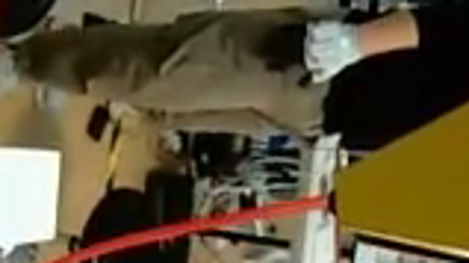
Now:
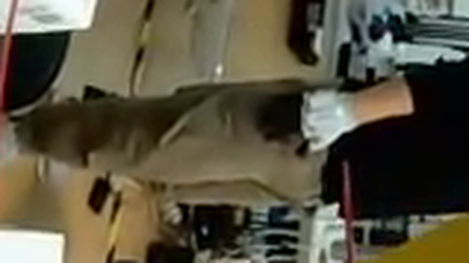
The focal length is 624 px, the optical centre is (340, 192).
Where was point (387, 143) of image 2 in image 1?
[392, 68]
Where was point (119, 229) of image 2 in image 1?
[118, 156]
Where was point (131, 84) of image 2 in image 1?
[131, 11]
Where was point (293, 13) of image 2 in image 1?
out of view
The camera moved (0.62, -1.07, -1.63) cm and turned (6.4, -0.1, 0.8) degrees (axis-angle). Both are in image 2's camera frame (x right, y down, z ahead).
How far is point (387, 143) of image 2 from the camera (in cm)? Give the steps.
In image 1: (392, 68)
Lens distortion: small
Corrected for the turn = (392, 68) rotated by (-6.4, 0.1, -0.8) degrees = (391, 138)
Parallax in y = 138 - 143 = -5 px, too small to triangulate
Depth ≈ 131.7 cm
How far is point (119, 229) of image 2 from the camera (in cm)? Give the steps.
In image 1: (118, 156)
Lens distortion: too large to triangulate
Depth ≈ 211.9 cm
